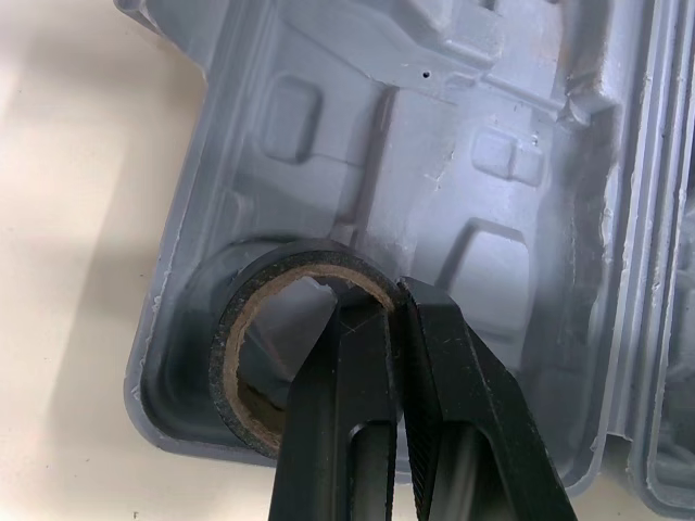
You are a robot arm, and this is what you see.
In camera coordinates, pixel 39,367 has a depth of 95 mm.
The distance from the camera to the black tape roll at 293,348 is 101 mm.
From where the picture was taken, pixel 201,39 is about 90 mm away.
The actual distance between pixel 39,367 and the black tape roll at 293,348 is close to 57 mm.
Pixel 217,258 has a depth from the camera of 98 mm.
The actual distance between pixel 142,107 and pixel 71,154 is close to 20 mm.
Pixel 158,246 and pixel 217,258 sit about 17 mm from each other.
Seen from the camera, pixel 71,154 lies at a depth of 99 mm.
